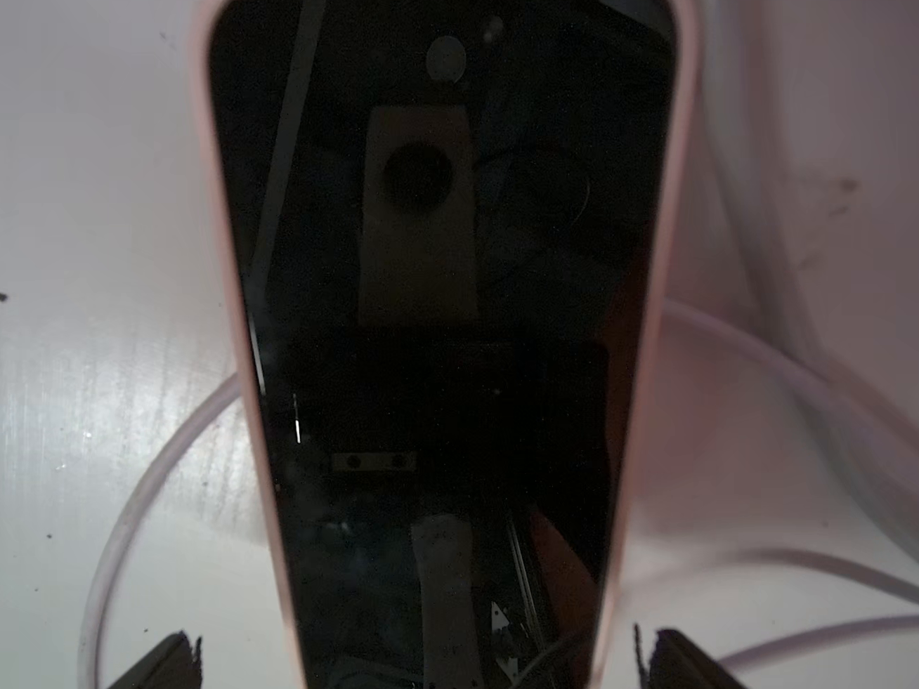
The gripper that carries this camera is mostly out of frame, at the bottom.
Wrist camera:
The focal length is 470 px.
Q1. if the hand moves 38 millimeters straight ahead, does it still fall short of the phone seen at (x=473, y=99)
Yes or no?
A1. no

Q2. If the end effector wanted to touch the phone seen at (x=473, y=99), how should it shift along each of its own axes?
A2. right by 9 millimeters, then up by 93 millimeters, then forward by 25 millimeters

